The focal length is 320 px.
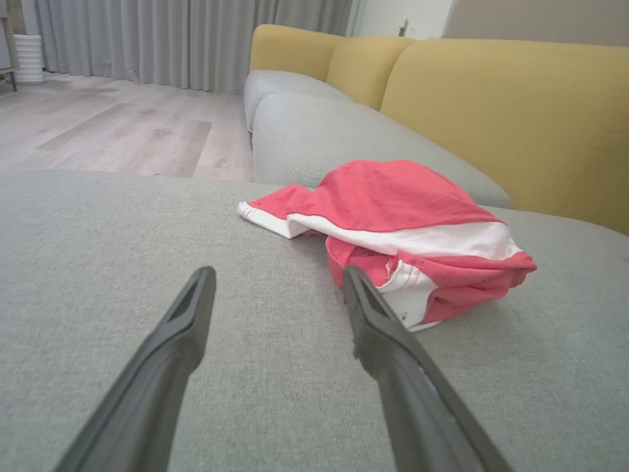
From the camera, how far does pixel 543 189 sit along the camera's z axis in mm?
781

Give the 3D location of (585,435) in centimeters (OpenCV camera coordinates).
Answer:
(17.7, 13.1, 21.3)

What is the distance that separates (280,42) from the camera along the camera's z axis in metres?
2.56

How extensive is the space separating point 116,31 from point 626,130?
3896 millimetres

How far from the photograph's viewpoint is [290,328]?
226 mm

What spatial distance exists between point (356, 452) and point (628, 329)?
306 mm

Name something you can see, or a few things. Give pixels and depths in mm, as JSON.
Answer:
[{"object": "garment", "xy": [401, 236], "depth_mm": 271}]

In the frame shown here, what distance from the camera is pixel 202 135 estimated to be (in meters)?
1.92

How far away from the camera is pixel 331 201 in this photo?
1.047 feet

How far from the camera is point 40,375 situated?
0.16 meters

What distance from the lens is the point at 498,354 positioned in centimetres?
25.0

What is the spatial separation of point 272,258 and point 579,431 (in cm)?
25.0

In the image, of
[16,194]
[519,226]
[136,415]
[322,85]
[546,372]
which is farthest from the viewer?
[322,85]

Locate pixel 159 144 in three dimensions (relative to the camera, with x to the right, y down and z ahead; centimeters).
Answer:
(-83.7, -49.7, 165.4)

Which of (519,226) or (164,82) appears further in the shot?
(164,82)

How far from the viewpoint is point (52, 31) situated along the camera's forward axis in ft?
9.26

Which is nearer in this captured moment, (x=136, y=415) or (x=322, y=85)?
(x=136, y=415)

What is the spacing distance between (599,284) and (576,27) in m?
1.12
